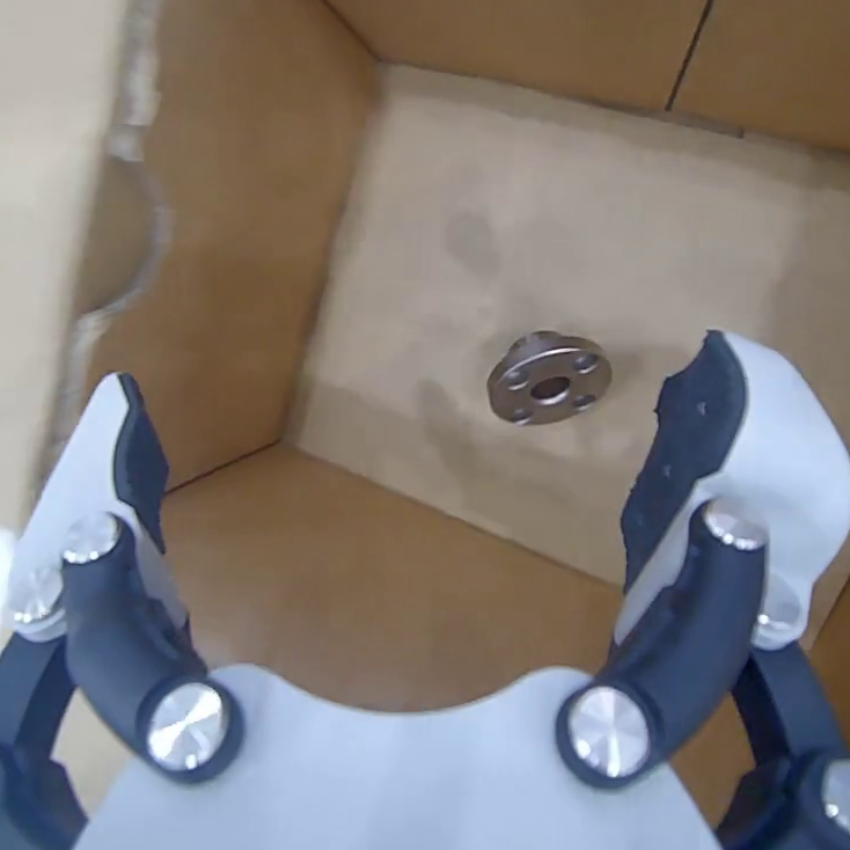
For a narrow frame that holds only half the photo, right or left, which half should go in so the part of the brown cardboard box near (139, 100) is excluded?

right

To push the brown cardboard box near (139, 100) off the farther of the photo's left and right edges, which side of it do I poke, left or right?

left

